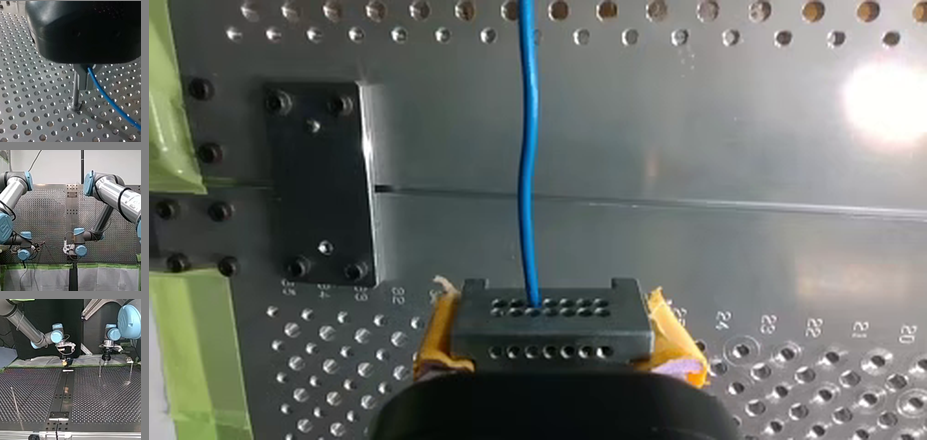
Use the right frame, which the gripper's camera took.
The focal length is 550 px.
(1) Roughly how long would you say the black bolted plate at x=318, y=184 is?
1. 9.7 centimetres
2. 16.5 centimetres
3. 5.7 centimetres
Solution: 1
